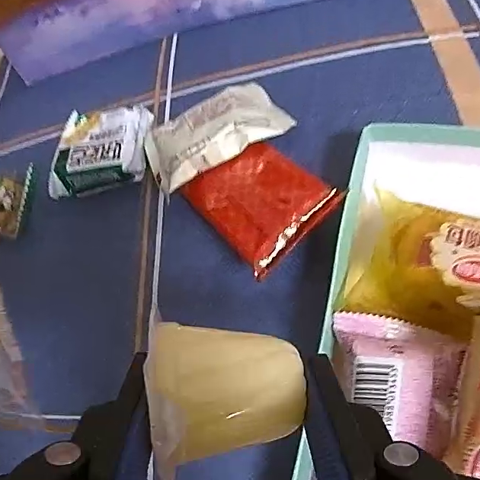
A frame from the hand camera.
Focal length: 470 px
Taking the red packet as the reference, is the pale yellow jelly cup closer or farther from the camera's point of view?

Closer

depth check: moving the pale yellow jelly cup to the cream sachet, does it go closer to the camera or farther from it?

Farther

vertically in the picture, does the pale yellow jelly cup go down or up to reach the cream sachet?

Up

Relative to where the pale yellow jelly cup is in the frame, is the red packet up or down?

Up

